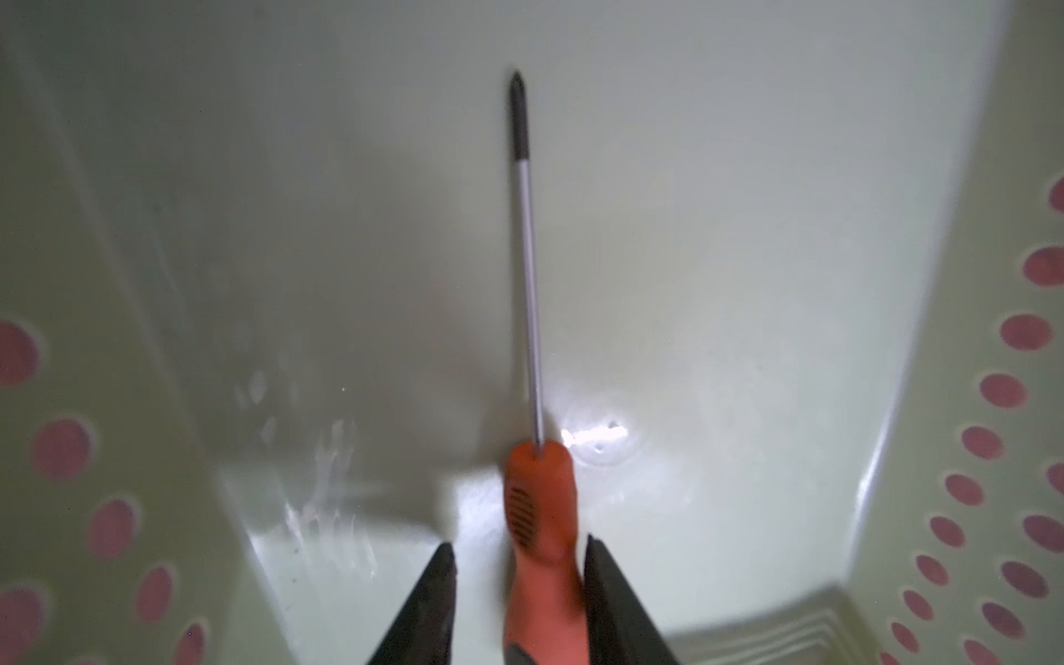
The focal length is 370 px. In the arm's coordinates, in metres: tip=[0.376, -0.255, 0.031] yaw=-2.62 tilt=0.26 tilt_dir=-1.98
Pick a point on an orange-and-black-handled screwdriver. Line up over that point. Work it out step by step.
Orange-and-black-handled screwdriver: at (538, 518)
Where the gripper would land: (526, 547)
Offset right in the image ≈ 0.001 m
Offset up in the image ≈ 0.016 m
Image right, in the arm's axes = (cos(yaw), sin(yaw)) = (cos(-2.62), sin(-2.62)) = (-0.867, -0.498)
Image up, in the arm's axes = (-sin(yaw), cos(yaw)) = (0.498, -0.867)
Move = offset right × image right + offset up × image up = 0.001 × (-0.867, -0.498) + 0.016 × (0.498, -0.867) = (0.007, -0.014) m
New position = tip + move = (0.376, -0.255) + (0.007, -0.014) = (0.383, -0.269) m
Length of the move = √(0.007² + (-0.014)²) = 0.016 m
Lined up before the move (within 0.02 m)? 0.016 < 0.02, so yes
